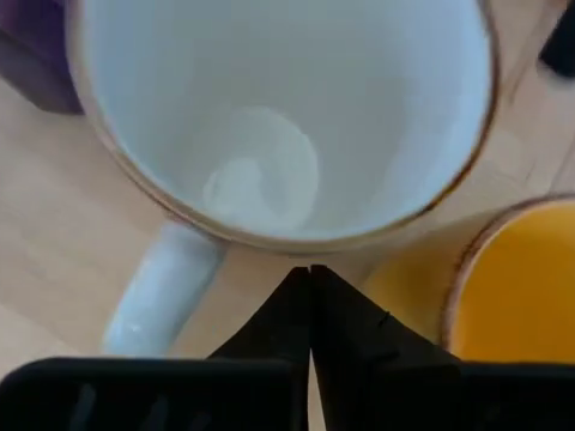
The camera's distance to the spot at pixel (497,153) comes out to 15.5 in.
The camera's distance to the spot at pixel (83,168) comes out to 7.3 in.
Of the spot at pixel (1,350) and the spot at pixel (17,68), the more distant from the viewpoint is the spot at pixel (1,350).
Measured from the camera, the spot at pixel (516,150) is 15.7 in away.
